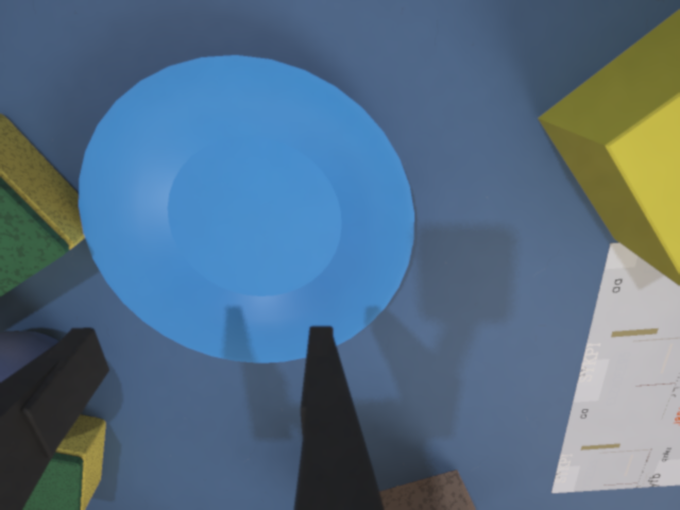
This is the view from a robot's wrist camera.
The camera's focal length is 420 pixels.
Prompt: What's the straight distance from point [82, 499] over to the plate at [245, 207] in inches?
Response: Approximately 8.9 inches.

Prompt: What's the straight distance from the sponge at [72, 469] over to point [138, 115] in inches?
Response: Approximately 8.3 inches.

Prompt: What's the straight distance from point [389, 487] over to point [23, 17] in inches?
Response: Approximately 13.6 inches.

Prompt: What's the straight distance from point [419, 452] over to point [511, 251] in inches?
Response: Approximately 6.4 inches.

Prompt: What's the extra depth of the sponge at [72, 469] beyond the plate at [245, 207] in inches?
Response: Approximately 1.6 inches.

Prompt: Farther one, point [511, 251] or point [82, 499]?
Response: It would be point [82, 499].

